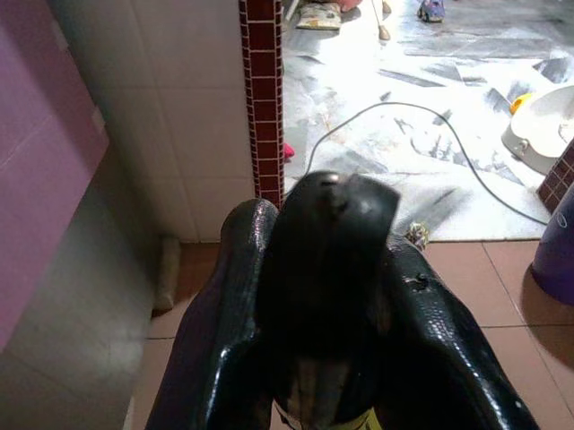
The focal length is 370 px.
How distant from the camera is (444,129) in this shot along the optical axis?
58.17 inches

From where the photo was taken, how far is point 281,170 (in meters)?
0.871

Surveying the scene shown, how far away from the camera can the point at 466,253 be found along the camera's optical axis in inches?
41.32

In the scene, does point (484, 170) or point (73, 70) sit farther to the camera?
point (484, 170)

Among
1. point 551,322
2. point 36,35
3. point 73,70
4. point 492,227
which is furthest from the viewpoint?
point 492,227

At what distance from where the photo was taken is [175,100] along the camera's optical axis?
2.410 ft

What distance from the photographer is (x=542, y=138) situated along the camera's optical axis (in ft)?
4.396

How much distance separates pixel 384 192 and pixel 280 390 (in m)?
0.040

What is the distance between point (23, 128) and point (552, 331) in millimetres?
1154

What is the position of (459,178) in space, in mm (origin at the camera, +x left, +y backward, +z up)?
(-595, -1274, 123)

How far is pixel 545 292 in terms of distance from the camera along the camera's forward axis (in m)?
0.969

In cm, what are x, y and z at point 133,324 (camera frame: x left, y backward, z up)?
(33.3, -76.6, -23.5)

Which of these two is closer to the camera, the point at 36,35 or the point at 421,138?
the point at 36,35

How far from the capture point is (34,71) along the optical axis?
475 mm

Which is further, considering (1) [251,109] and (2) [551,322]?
(2) [551,322]

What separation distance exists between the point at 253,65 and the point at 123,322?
56.2 cm

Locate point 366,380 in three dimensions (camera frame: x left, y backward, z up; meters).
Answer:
(-0.014, -0.065, -0.030)

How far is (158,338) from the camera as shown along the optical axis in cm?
87.0

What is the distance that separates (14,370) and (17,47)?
1.306 ft

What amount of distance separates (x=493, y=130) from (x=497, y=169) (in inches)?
10.43

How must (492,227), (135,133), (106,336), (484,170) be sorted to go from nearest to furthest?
1. (106,336)
2. (135,133)
3. (492,227)
4. (484,170)

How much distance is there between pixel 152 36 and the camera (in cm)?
63.6

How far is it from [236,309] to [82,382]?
663mm
